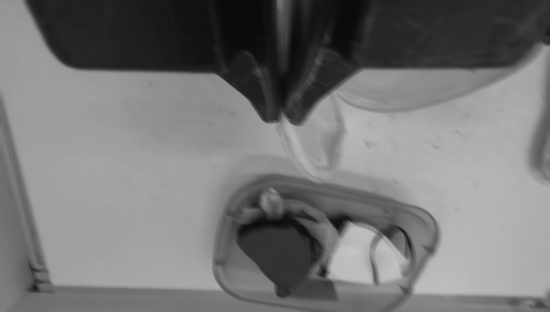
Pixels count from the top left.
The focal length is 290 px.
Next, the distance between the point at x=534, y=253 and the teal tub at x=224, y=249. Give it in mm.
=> 670
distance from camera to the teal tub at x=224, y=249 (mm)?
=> 474
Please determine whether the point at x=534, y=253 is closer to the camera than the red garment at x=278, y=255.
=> no
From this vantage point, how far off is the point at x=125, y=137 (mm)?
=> 475
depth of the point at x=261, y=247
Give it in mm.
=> 491
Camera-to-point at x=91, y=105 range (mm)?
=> 453
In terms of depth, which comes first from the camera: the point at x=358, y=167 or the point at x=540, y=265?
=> point at x=358, y=167
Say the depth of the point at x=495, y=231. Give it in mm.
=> 596
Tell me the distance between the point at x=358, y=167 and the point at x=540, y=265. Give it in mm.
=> 515
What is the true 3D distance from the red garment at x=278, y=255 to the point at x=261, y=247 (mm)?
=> 31
